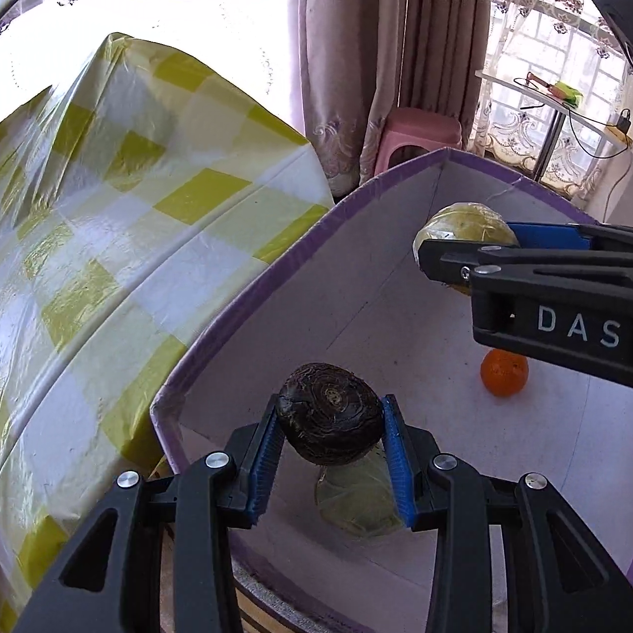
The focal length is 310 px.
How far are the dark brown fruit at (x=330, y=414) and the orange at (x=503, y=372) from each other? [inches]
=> 6.4
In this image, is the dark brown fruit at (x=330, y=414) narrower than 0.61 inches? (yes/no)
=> no
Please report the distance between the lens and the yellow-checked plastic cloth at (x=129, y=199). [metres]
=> 0.191
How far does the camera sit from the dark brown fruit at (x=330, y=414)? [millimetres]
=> 101
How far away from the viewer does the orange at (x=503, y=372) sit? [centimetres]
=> 20.3
